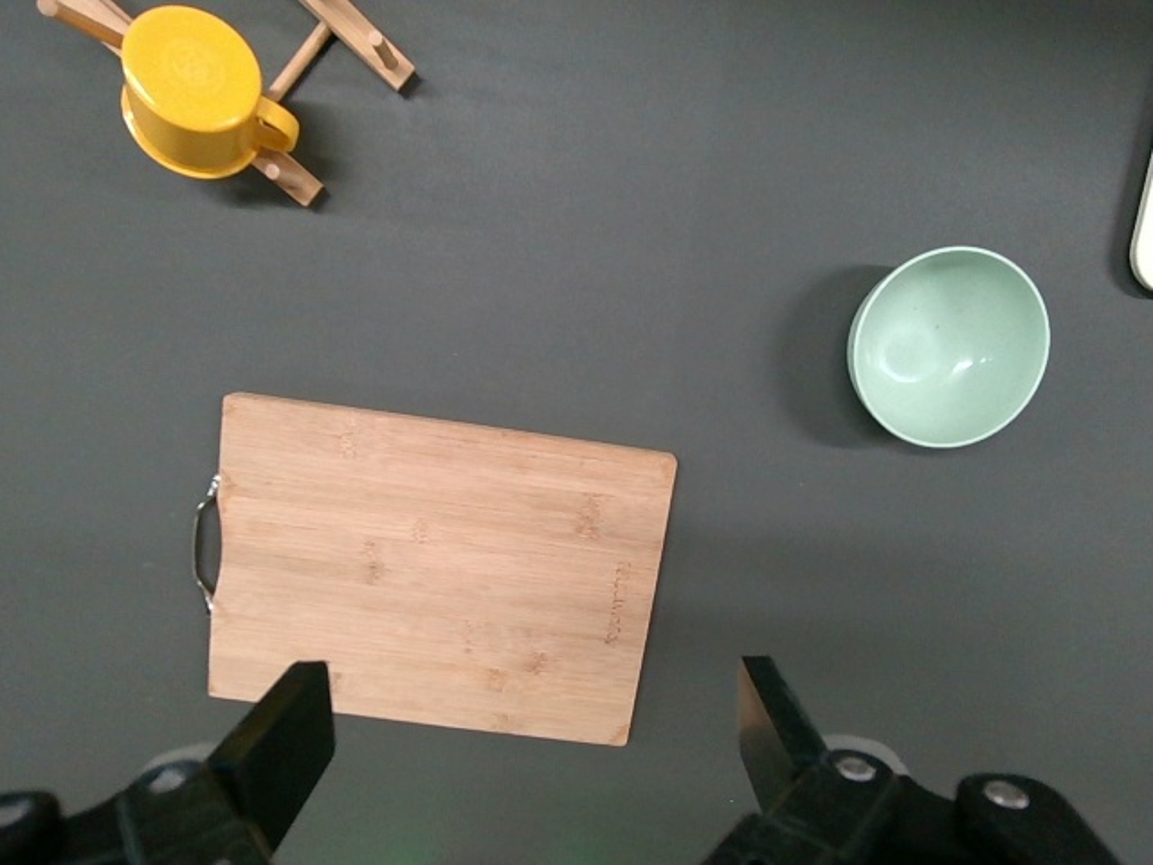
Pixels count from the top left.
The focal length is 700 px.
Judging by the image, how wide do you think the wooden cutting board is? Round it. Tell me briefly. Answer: Around 13 in across.
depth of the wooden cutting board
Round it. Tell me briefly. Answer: I'd say 21 in.
